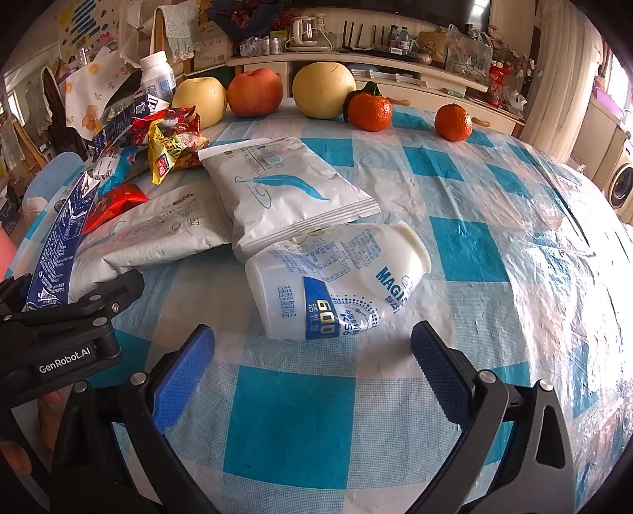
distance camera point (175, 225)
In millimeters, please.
The depth is 139 millimeters.
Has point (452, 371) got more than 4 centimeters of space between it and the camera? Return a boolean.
true
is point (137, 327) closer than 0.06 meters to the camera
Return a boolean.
false
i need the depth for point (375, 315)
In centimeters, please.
10.4 centimeters from the camera.
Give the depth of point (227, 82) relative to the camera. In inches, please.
Looks like 42.5 inches.
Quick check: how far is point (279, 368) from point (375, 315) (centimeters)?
~5.1 centimeters
